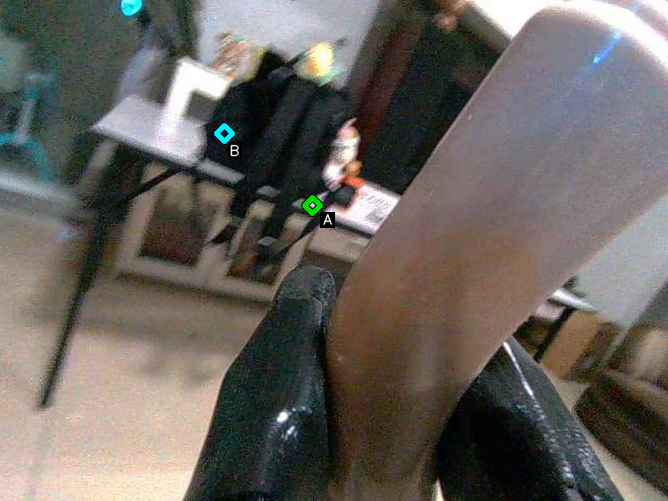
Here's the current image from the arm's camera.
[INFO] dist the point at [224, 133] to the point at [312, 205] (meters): 0.233
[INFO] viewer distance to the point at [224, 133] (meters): 0.873
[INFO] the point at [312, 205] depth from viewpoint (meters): 0.907
